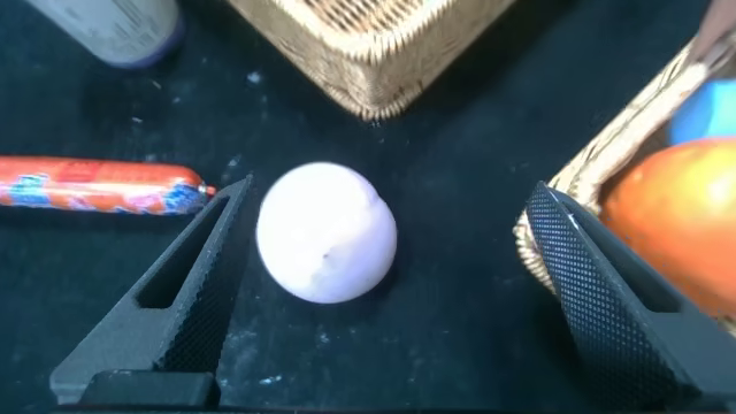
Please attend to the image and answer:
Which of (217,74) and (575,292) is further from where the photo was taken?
(217,74)

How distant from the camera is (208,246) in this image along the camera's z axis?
3.59 inches

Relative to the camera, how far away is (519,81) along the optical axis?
22.2 cm

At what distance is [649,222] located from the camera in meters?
0.140

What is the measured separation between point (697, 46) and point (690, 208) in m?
0.063

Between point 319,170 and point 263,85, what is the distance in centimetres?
9.2

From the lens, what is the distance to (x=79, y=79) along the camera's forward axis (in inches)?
9.61

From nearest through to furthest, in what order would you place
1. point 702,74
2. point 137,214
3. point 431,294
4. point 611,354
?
point 611,354, point 702,74, point 431,294, point 137,214

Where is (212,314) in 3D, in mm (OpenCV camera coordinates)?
(-36, 24, 87)

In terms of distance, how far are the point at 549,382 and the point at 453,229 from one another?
3.55 inches

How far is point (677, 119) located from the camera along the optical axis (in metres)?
0.175

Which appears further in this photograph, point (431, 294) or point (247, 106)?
point (247, 106)

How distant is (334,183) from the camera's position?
0.565 ft

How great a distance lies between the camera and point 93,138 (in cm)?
23.5

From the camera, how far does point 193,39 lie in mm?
244

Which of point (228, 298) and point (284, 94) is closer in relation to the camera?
point (228, 298)

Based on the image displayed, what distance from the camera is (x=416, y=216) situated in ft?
0.688

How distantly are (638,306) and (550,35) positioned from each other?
20.5 cm

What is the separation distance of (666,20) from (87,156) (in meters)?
0.365

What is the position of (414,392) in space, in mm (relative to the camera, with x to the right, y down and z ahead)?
(25, 93, 191)

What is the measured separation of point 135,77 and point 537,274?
0.272 meters

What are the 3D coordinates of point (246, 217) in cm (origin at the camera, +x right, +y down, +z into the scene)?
(-3.5, 0.2, 11.0)

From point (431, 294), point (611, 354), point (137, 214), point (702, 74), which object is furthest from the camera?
point (137, 214)
